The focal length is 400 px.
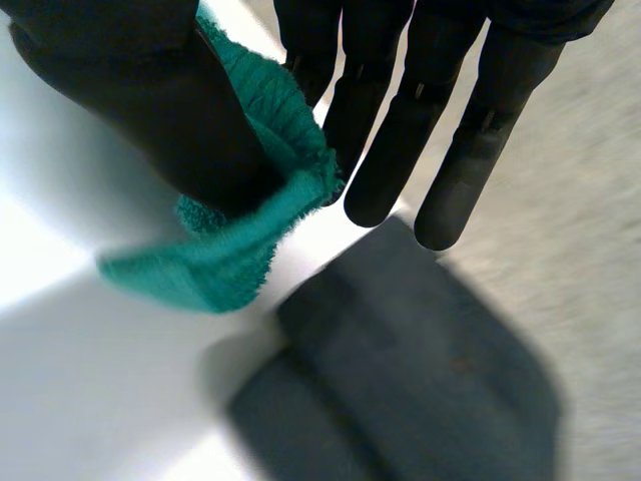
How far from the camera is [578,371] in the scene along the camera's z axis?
544mm

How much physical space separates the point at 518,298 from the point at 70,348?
1.782 ft

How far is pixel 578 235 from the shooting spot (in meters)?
0.501

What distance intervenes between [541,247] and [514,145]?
0.457 ft

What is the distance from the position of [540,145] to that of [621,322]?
0.832 ft

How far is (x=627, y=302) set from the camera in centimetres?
49.9

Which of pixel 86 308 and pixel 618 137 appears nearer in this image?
pixel 86 308

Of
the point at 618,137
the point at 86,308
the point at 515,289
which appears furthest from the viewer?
the point at 515,289

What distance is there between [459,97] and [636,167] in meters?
0.221

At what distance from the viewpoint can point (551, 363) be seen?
0.556 m

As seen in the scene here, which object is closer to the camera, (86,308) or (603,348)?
(86,308)

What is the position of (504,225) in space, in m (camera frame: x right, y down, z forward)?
(0.254, -0.015, 0.533)

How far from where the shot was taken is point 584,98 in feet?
1.512

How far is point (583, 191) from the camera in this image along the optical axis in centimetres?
48.6

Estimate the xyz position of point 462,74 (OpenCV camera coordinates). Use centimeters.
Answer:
(18.6, -20.8, 50.2)

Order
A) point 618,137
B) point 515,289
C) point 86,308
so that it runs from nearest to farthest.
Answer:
point 86,308
point 618,137
point 515,289

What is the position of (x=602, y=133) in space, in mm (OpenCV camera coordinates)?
(338, -123, 463)

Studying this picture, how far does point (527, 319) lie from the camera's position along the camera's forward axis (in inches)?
21.78

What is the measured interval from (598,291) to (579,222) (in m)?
0.095

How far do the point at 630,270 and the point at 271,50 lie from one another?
553 mm

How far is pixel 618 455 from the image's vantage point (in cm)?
55.4

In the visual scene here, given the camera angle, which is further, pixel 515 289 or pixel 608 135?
pixel 515 289

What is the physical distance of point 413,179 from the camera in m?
0.563
